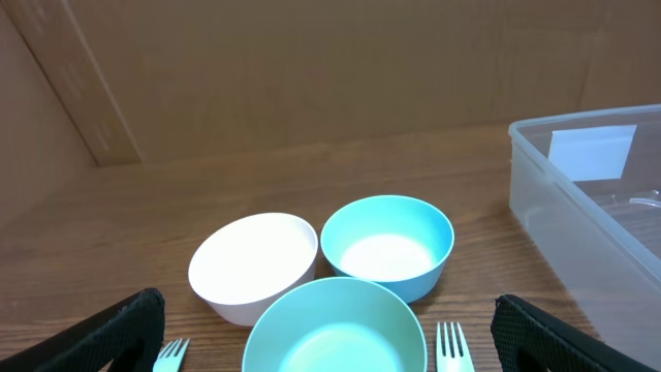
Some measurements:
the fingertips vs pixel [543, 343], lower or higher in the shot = higher
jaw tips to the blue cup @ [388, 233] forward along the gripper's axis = 24.0 cm
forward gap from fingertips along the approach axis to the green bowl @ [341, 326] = 12.5 cm
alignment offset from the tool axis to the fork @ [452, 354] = 9.0 cm right, 14.6 cm down
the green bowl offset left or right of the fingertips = 0.9 cm right
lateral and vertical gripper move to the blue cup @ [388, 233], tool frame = 6.3 cm right, 13.6 cm down
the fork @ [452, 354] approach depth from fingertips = 9.5 cm
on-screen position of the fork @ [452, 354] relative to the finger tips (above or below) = below
